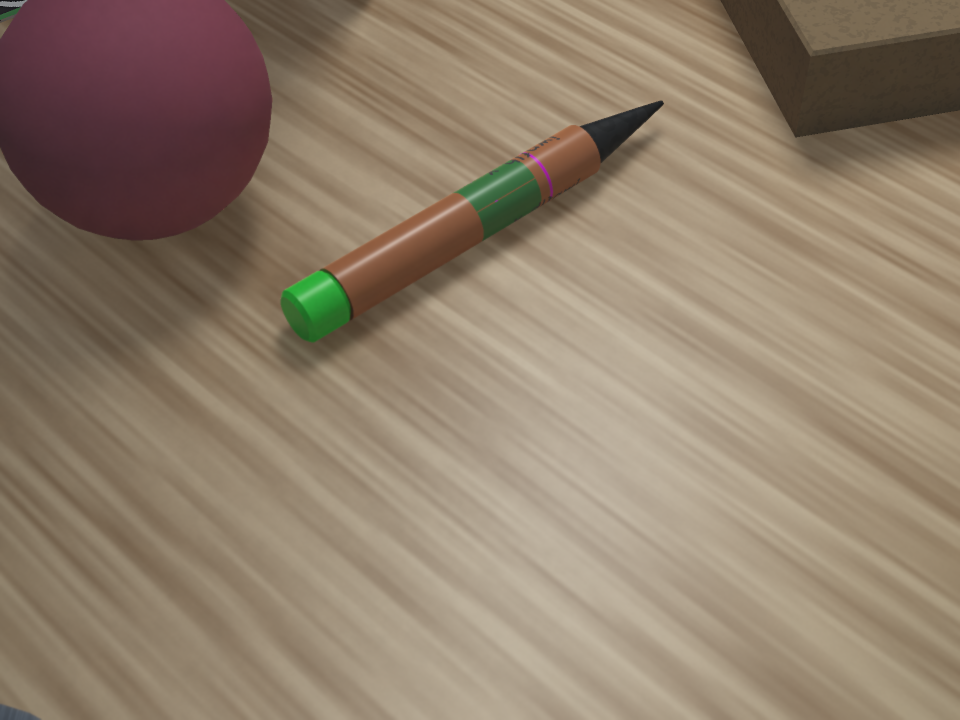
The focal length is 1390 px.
### From where this photo was taken, how far away is the surface at column 365, row 352 (inches)?
11.0

### When you look at this photo, can you tell me which of the two, the surface at column 227, row 527 or the surface at column 531, row 3, is positioned farther away from the camera that took it?
surface at column 531, row 3

### Tell me the distance from the camera to the marker at column 454, row 224. [inches]
11.3

### Camera-to-surface at column 103, row 19 range (inches)?
10.3

### From the camera, how far is the ball at column 133, row 111 (inches)?
10.3

